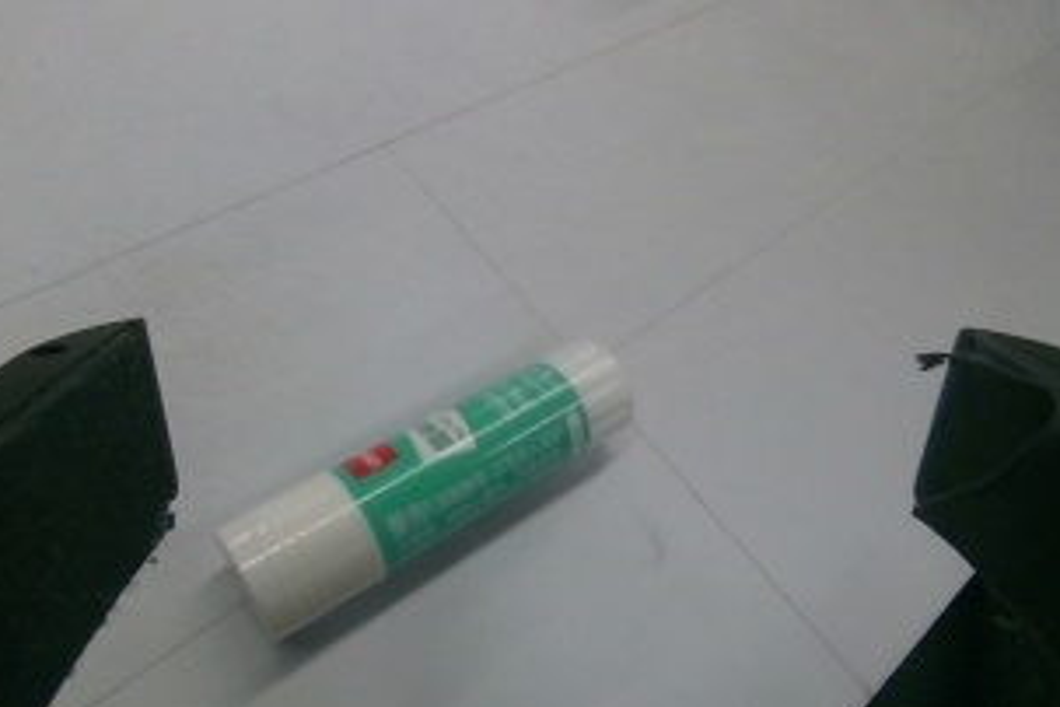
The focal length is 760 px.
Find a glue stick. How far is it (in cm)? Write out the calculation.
Pixel: (428, 484)
Endpoints: (245, 588), (622, 372)
Size in pixels = √((622 − 245)² + (588 − 372)²) = 434 px
Physical size ≈ 9.5 cm
Distance from the camera = focal length × physical size ÷ size in pixels = 760 × 9.5 ÷ 434 = 16.6 cm
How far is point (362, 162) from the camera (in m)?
0.222
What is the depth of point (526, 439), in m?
0.167
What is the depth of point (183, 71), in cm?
22.2
